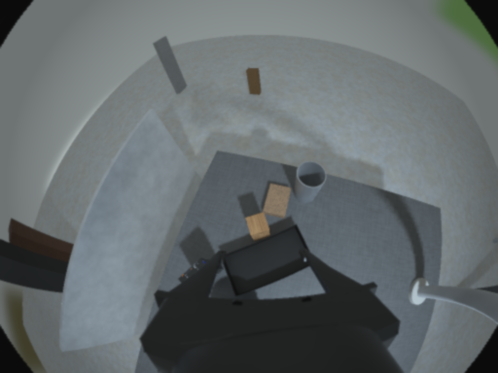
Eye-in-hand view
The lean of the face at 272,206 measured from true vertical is 90 deg.
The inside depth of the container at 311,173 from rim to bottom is 112 mm.
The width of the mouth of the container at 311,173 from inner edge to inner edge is 73 mm.
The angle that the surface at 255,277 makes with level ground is 0 deg.
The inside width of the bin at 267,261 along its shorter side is 114 mm.
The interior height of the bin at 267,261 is 37 mm.
